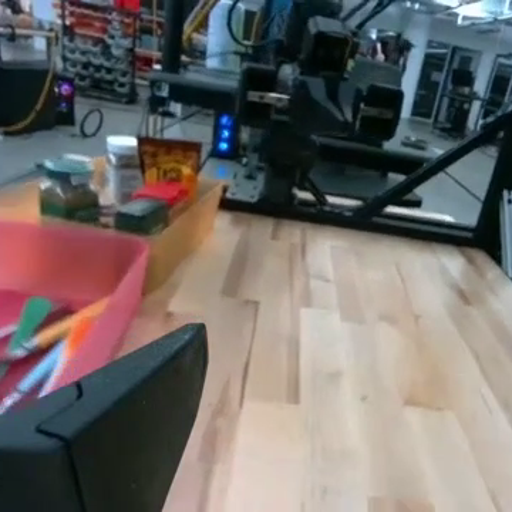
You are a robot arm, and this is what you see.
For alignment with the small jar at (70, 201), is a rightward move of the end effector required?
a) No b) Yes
a)
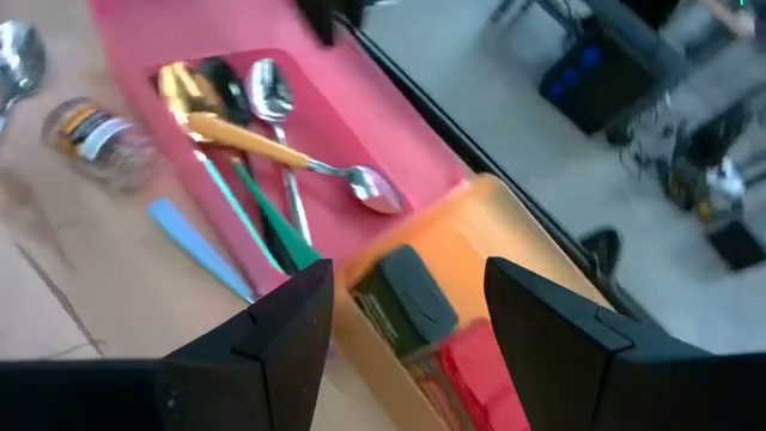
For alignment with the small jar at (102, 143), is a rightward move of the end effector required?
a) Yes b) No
b)
